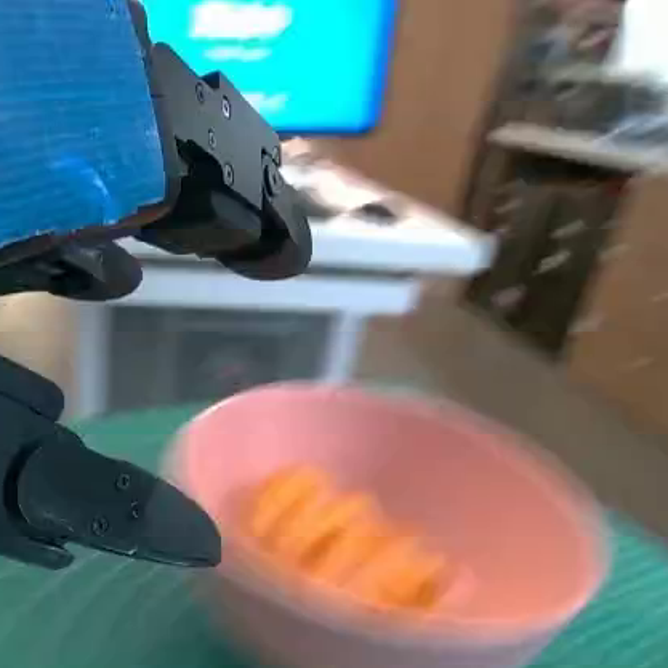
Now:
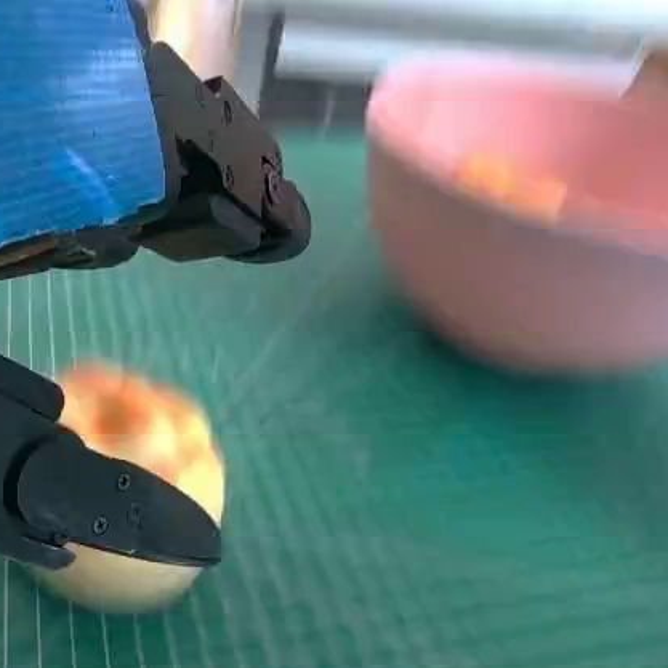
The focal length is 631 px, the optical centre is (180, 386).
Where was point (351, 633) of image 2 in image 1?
out of view
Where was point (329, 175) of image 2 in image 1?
[156, 461]
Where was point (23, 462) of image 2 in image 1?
on the gripper
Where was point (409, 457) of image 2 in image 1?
out of view
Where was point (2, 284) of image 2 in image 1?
out of view
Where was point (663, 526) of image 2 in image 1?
out of view
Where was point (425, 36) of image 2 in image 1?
[236, 278]
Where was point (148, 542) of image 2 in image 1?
on the gripper
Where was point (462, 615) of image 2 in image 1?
out of view
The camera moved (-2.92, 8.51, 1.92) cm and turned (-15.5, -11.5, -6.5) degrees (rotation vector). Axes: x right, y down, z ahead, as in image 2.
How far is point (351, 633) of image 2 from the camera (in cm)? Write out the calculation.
Same point in image 1: out of view, so can't triangulate
Depth ≈ 19.7 cm
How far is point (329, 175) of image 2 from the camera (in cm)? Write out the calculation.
Same point in image 1: (156, 461)
Lens distortion: small
Without the rotation = (156, 461) rotated by (15.5, 11.5, 6.5) degrees = (286, 293)
Shift in y = 293 - 175 = 118 px
Pixels from centre = 293 - 386 = -93 px
Depth = (focal length × move down - pixels from centre × move ahead) / shift = (631 × 8.51 - (-93) × 1.92) / 118 = (5369.81 - (-178.56)) / 118 = 5548.37 / 118 = 47.0 cm
